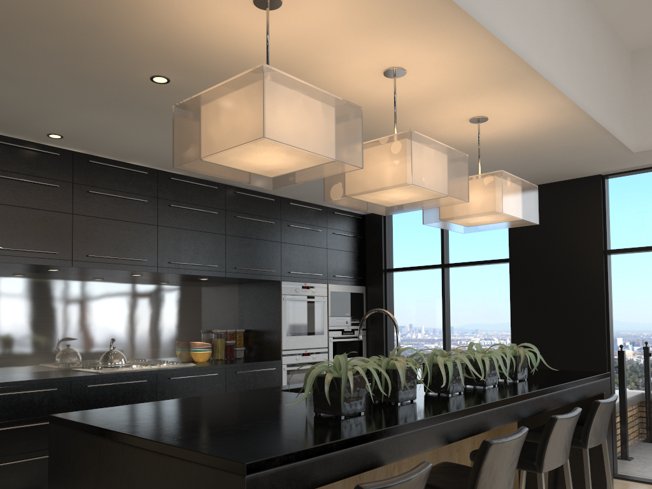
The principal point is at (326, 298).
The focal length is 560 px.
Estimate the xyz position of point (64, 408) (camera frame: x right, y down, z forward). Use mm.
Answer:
(-1915, 807, 4118)

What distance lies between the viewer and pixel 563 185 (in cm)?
532

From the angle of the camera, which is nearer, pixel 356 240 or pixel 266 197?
pixel 266 197

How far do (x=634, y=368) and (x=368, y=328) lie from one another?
289 cm

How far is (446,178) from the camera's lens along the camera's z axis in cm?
279

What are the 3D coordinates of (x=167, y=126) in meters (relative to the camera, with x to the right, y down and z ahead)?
(-1.06, -1.15, 3.76)

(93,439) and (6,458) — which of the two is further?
(6,458)

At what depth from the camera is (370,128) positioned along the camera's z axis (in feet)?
12.6

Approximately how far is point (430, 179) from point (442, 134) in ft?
4.75

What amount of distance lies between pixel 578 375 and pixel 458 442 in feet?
2.88

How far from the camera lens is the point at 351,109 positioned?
2247 mm

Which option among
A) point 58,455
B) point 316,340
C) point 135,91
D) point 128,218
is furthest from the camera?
point 316,340

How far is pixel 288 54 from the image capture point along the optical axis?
9.07ft

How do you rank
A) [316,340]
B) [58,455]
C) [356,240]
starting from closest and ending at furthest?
1. [58,455]
2. [316,340]
3. [356,240]

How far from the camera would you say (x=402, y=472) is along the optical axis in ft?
9.54

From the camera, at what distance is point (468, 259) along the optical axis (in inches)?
239

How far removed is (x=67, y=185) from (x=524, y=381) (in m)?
3.47

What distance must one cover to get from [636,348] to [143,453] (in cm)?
463

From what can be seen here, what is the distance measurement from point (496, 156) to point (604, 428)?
227cm

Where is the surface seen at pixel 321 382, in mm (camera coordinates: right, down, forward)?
(-16, 317, 2107)

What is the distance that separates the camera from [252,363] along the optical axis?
17.9 feet

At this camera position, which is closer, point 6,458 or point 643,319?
point 6,458

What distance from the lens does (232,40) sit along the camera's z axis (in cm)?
262
